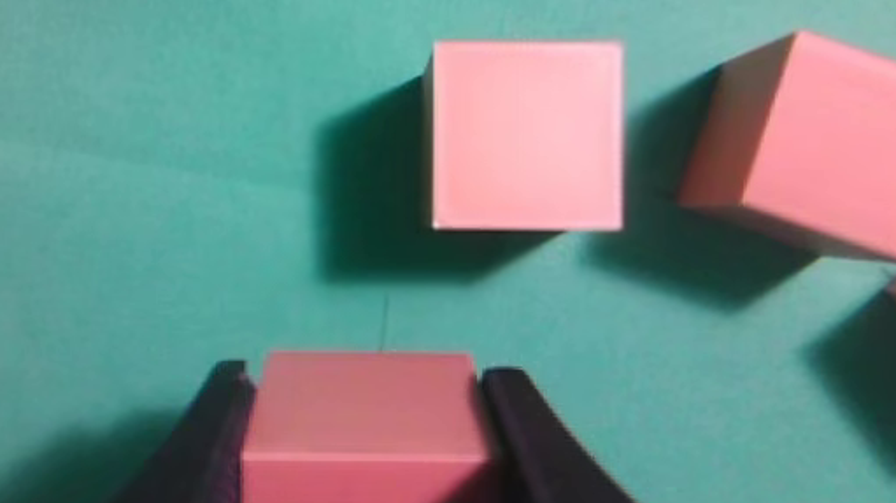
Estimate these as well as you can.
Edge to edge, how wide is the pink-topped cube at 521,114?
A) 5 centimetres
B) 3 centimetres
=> B) 3 centimetres
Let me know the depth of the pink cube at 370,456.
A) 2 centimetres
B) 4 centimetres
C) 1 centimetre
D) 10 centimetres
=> D) 10 centimetres
